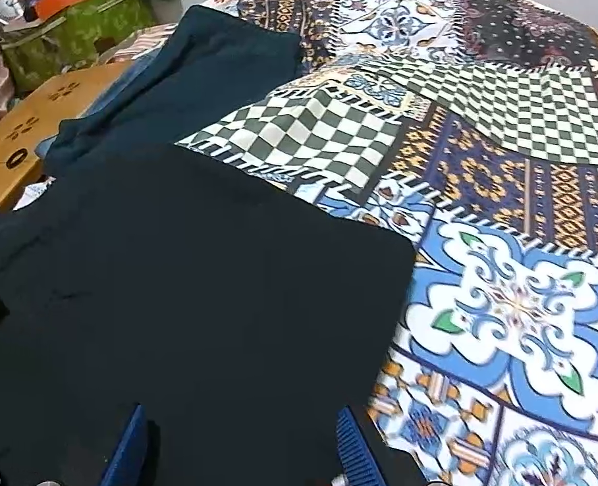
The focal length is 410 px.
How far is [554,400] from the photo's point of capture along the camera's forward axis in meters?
0.156

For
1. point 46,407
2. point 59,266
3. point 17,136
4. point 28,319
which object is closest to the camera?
point 46,407

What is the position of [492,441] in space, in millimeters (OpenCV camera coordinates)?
(83, 76, 140)

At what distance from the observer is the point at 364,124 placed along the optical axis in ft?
1.016

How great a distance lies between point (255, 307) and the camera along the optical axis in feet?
0.527

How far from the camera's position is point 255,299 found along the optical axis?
0.164 meters

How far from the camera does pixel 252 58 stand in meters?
0.498

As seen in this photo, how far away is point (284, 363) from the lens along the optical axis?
5.61 inches

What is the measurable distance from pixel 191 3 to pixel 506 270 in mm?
1733

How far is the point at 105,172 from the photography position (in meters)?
0.242

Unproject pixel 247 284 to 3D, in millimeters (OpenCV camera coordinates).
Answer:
(-21, 17, 170)

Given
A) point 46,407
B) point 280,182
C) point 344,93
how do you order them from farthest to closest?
point 344,93
point 280,182
point 46,407

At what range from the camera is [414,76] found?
37.1 cm

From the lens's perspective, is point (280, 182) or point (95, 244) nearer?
point (95, 244)

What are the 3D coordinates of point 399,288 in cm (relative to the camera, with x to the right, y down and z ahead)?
(4.4, 1.9, 17.5)

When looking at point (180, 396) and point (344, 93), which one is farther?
point (344, 93)

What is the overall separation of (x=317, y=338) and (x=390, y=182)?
152 mm

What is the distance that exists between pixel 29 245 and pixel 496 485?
0.842 ft

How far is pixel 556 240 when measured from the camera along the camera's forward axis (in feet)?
0.812

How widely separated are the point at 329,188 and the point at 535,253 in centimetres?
14.3

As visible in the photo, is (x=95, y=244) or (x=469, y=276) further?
(x=469, y=276)

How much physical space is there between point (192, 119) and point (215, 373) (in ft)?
1.153

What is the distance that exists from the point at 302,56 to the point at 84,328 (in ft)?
1.646
